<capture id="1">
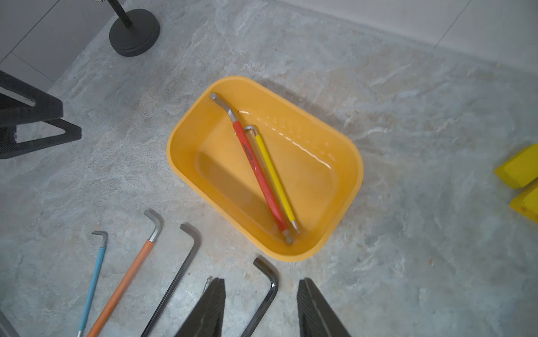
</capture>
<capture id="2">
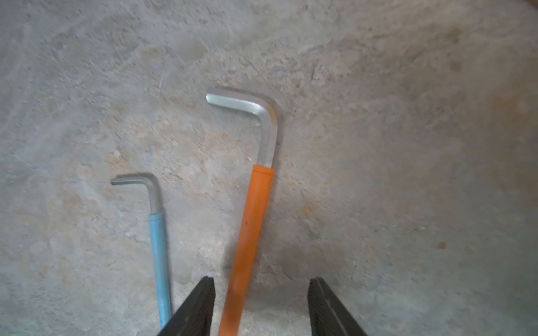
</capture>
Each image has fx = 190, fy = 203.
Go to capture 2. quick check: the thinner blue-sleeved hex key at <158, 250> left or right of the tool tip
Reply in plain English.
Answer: Left, that's it.
